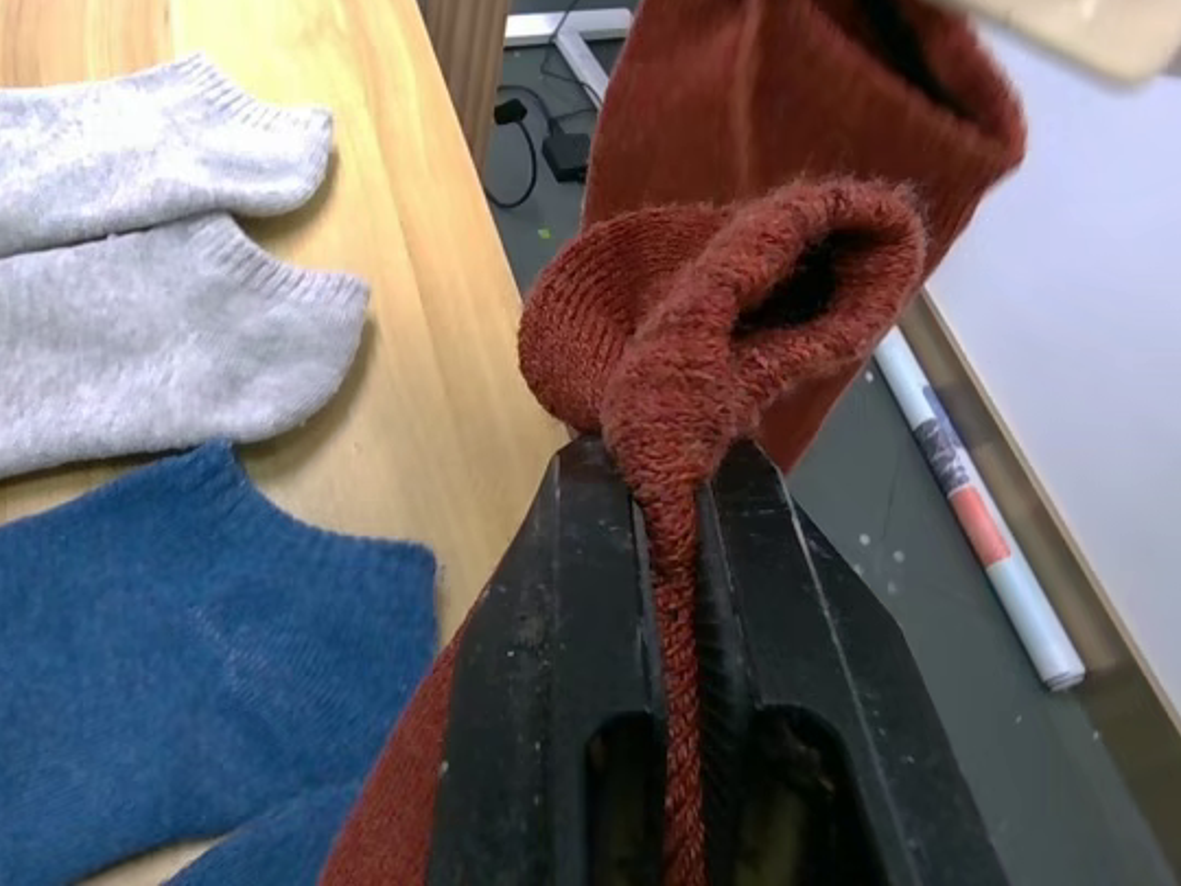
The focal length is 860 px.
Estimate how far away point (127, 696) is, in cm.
20.2
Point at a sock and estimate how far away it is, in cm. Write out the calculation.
Pixel: (123, 672)
Endpoints: (76, 502), (198, 837)
Size in the image = √((198 - 76)² + (837 - 502)²) = 357 px
Real size ≈ 8.8 cm
Distance from the camera = focal length × real size / size in the image = 860 × 8.8 / 357 = 21.2 cm
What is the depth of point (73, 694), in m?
0.200
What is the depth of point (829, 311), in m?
0.085
